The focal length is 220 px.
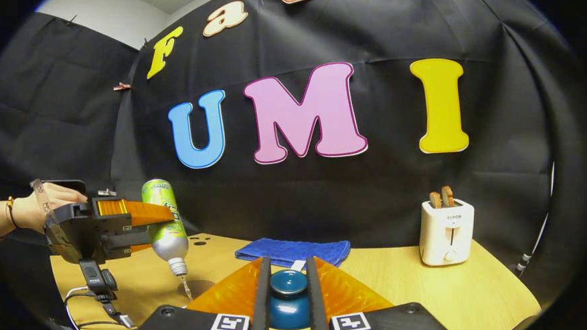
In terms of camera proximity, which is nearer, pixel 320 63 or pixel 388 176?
pixel 388 176

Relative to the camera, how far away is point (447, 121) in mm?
459

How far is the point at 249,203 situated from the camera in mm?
769

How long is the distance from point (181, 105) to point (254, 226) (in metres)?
0.69

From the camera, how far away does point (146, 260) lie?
0.53 m

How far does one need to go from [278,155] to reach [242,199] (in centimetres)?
24.5

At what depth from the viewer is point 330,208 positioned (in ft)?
2.13

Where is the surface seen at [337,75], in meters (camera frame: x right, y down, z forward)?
(0.134, -0.310, 0.592)

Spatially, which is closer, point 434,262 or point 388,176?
point 434,262

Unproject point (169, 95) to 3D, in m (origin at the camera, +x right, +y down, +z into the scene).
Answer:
(-0.631, -0.403, 0.906)

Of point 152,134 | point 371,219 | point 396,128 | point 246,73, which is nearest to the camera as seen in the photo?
point 396,128

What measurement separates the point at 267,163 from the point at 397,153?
0.41 metres

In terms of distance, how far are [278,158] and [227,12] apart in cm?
93.2

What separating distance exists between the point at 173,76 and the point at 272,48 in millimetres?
593

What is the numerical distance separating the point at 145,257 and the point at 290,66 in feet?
3.01

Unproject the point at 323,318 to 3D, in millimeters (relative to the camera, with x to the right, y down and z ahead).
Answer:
(13, 72, 66)

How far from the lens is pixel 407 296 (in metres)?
0.29

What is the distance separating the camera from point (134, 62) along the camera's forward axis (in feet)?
3.90

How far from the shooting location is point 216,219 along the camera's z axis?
2.795ft

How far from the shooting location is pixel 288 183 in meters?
0.69

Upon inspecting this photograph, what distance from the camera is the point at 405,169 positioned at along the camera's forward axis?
53.8cm

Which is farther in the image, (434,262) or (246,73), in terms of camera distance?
(246,73)

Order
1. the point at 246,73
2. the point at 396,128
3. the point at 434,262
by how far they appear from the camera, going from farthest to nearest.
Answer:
the point at 246,73, the point at 396,128, the point at 434,262
